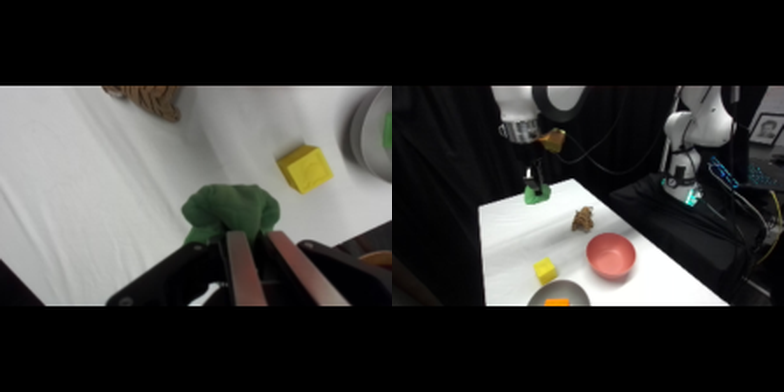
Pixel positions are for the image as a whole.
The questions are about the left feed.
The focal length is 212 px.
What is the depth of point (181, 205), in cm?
41.0
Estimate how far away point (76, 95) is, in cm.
35.3
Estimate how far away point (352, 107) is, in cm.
35.3
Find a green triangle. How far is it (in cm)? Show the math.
Position in the image: (231, 212)
Edges: (184, 215), (279, 211)
Span in pixels = √((279 - 184)² + (215 - 211)²) = 95 px
True span ≈ 6.7 cm
Distance = focal length × true span / span in pixels = 212 × 6.7 / 95 = 15.0 cm
